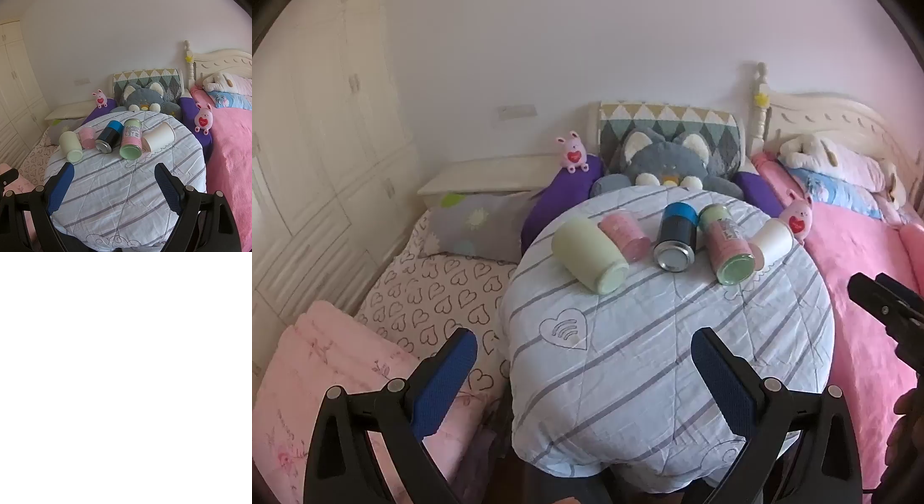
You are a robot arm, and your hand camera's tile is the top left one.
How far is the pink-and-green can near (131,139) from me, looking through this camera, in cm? Somewhere near 34.2 cm.
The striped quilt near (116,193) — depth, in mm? 268 mm or so.
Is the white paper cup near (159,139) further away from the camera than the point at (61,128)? no
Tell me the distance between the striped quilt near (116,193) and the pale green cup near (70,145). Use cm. Just about 21.9 cm.
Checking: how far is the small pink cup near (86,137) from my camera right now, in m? Its depth is about 0.408 m.
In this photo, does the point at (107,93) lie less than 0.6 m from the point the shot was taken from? no
